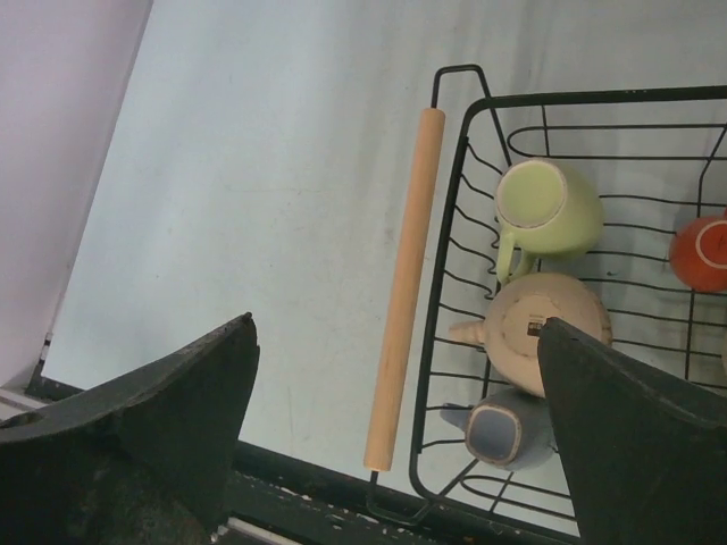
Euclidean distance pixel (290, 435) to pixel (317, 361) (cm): 9
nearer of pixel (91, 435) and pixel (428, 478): pixel (91, 435)
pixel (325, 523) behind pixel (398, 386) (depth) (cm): 20
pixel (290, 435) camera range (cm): 56
